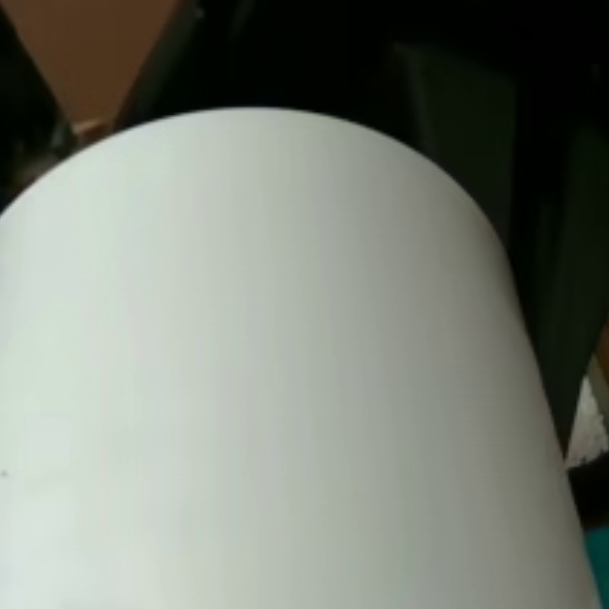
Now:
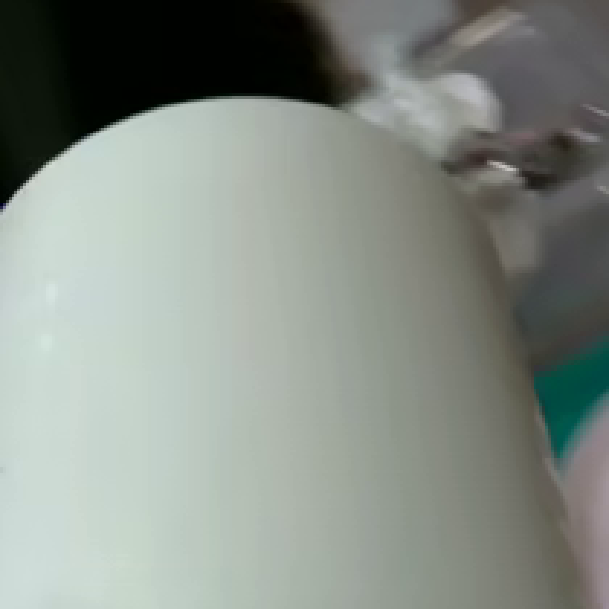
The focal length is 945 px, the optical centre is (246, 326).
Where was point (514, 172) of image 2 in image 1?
out of view
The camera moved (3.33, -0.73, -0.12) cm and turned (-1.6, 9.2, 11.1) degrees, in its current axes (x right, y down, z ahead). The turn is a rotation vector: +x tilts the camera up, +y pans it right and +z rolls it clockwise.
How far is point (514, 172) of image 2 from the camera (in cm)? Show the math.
Match in image 1: out of view, so can't triangulate
Depth by eye ~ 49.9 cm
